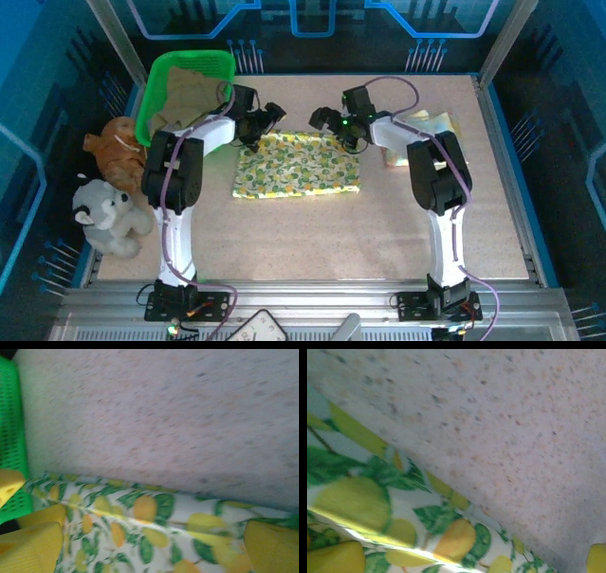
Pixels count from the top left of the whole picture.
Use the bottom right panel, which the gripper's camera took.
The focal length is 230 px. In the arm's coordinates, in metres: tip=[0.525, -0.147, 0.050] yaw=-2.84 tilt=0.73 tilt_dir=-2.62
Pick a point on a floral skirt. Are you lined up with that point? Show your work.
Floral skirt: pixel (419, 554)
Going straight down, the gripper lands at: (460, 545)
Offset right in the image ≈ -0.018 m
Offset up in the image ≈ 0.003 m
Image right, in the arm's axes = (cos(yaw), sin(yaw)) = (cos(-2.84), sin(-2.84)) = (-0.955, -0.297)
Image up, in the arm's axes = (-sin(yaw), cos(yaw)) = (0.297, -0.955)
Move = offset right × image right + offset up × image up = -0.018 × (-0.955, -0.297) + 0.003 × (0.297, -0.955) = (0.018, 0.002) m
Target = tip + move = (0.525, -0.147) + (0.018, 0.002) = (0.543, -0.145) m
Length of the move = √(0.018² + 0.002²) = 0.018 m
Lined up (within 0.02 m)? 0.018 < 0.02, so yes
